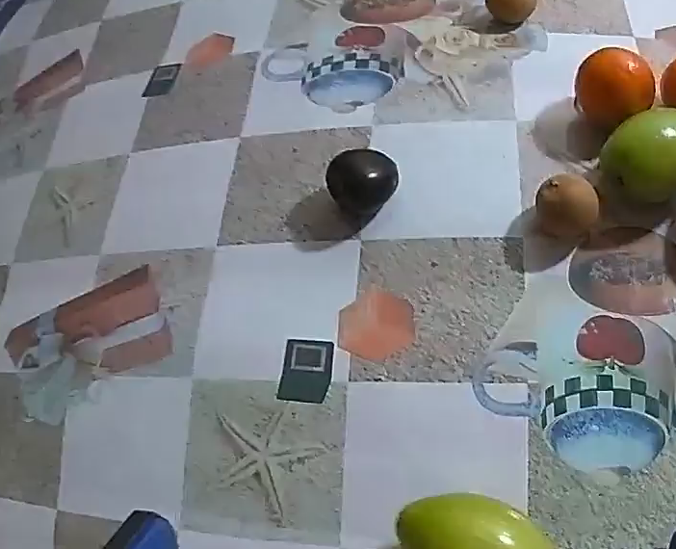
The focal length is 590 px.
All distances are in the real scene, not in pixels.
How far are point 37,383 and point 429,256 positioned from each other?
195 mm

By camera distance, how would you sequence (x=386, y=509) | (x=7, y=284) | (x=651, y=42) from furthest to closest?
(x=7, y=284), (x=651, y=42), (x=386, y=509)

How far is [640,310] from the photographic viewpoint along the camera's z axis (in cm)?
20.6

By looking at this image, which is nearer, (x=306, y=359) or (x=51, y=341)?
(x=306, y=359)

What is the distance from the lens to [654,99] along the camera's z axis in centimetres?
22.5

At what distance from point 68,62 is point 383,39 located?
0.729ft

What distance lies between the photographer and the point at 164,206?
0.932 feet

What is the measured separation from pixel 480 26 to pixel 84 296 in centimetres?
24.2

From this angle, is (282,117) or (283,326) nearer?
(283,326)

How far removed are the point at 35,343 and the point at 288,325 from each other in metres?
0.137

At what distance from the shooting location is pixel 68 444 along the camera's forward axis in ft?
0.791

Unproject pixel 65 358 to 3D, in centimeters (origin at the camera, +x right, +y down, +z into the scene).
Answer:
(-13.1, 3.7, 26.0)

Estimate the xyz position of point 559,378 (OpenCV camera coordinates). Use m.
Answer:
(0.081, 0.037, 0.203)

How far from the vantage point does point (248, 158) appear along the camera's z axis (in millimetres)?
283

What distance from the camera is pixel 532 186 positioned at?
24.1cm

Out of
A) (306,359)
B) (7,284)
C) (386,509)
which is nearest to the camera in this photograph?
(386,509)

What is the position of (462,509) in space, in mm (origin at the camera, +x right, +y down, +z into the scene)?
(37, 70, 165)

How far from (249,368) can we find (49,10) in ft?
1.183

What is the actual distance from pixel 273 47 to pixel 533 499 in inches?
10.39

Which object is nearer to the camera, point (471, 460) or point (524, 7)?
point (471, 460)

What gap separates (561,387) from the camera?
20.1 cm

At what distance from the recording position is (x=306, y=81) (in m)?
0.297

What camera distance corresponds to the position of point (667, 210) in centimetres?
22.2
